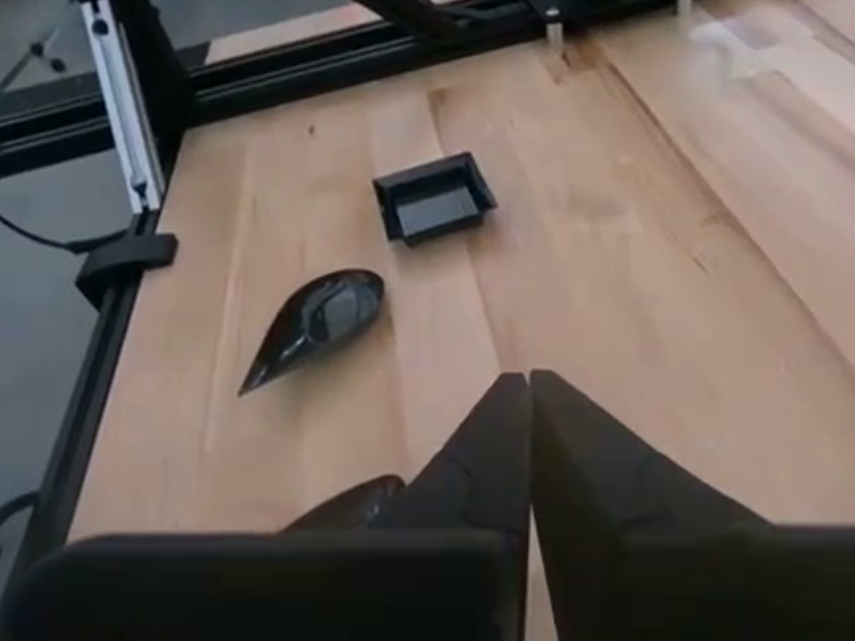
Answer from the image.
Operator: i wonder if the small square black plate near 438,198 is wider than 10cm
Robot: no
Operator: hey which is further back, the small square black plate near 438,198 or the black teardrop-shaped mini plate near 327,315
Tell me briefly.
Robot: The small square black plate is deeper.
